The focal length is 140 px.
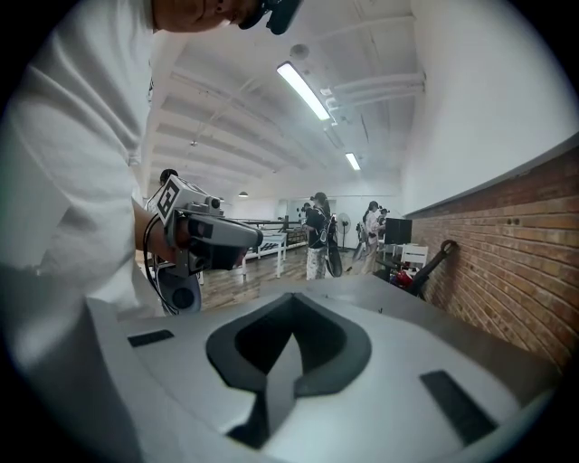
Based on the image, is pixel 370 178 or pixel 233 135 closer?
pixel 233 135

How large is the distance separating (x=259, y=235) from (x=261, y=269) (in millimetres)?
3222

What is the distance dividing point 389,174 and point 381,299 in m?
5.51

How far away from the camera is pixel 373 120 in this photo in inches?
82.71

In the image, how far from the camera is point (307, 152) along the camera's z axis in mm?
4579

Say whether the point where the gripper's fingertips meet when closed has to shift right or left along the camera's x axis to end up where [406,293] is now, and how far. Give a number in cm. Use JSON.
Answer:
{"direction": "right", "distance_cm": 67.9}

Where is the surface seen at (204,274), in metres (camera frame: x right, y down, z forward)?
(-1.930, 1.028, 2.579)

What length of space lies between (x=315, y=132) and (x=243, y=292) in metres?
4.31

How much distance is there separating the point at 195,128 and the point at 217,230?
4966 millimetres

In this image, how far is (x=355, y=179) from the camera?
207.08 inches

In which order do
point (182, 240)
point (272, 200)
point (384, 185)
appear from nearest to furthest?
point (182, 240) < point (384, 185) < point (272, 200)

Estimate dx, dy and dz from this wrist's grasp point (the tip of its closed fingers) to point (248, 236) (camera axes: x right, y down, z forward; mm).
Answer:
(-54, -41, 72)

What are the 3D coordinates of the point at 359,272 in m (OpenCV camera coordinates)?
(1.602, 1.094, 3.010)

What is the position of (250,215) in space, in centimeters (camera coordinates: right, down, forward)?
(-188.6, -51.8, 576.8)

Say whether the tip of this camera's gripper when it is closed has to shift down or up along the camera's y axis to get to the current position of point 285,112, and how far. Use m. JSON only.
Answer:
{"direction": "up", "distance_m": 2.751}

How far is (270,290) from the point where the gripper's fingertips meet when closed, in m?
0.69

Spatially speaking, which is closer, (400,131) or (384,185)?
(400,131)

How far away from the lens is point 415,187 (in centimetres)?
222.5

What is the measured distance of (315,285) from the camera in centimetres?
80.8

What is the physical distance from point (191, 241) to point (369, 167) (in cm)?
612.0

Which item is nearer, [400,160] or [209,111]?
[209,111]

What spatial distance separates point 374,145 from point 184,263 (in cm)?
432.5

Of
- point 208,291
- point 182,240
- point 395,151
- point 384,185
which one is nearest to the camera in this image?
point 182,240

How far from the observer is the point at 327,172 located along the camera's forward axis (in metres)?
6.00

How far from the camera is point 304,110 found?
2.53m

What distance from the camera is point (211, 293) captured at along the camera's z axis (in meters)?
1.87

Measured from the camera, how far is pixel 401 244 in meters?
2.28
